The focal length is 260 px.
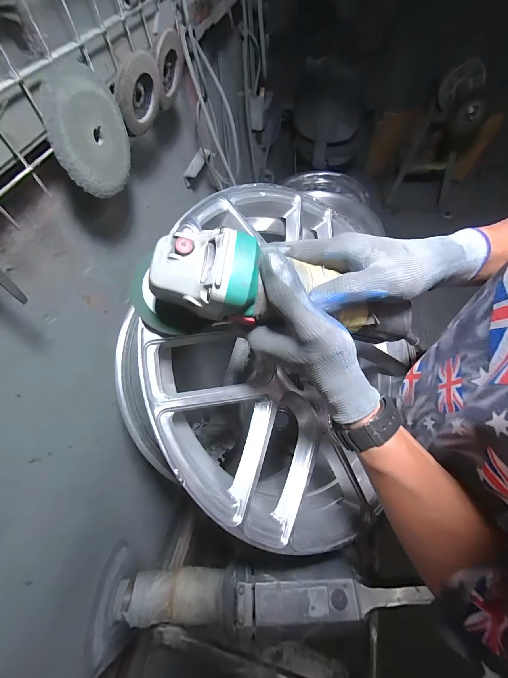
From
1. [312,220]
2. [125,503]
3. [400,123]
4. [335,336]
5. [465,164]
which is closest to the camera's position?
[335,336]

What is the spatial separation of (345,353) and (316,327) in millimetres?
39

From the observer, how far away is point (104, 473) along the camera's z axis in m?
0.53

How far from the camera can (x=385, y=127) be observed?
4.756 feet

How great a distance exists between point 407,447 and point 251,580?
12.45 inches

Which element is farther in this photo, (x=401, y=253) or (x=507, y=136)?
(x=507, y=136)

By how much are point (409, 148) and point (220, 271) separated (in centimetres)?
197.0

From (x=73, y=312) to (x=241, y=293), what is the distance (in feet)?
1.12

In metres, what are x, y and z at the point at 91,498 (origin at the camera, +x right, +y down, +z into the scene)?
(-0.321, 0.314, 0.522)

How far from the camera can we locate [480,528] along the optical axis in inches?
8.28

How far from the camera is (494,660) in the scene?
0.550 feet

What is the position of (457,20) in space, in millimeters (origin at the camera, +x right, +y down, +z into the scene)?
(781, -1218, 1013)

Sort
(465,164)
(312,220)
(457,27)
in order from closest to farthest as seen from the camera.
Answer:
(312,220) < (457,27) < (465,164)

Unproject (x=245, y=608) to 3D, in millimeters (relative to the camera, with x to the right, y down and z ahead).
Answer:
(-12, 364, 357)

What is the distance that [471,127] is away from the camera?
4.141 feet

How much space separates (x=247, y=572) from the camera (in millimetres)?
381

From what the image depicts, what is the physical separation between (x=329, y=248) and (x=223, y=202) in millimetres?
196

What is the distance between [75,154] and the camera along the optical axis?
304 mm

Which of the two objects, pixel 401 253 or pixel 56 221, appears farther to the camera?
pixel 56 221

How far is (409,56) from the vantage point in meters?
1.10

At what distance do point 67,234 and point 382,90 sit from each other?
63.64 inches

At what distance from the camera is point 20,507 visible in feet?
1.24

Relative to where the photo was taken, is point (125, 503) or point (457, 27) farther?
point (457, 27)
